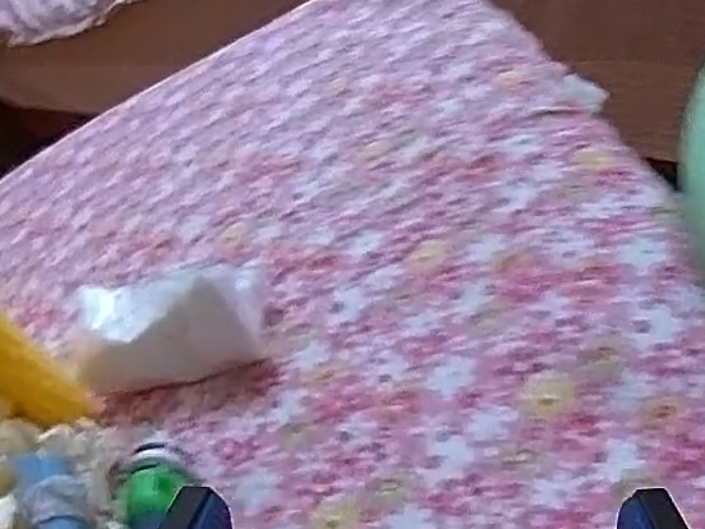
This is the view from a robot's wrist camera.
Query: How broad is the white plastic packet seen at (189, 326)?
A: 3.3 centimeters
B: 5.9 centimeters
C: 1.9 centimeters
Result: A
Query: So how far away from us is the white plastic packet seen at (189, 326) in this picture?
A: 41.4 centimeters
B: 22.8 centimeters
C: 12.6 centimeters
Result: B
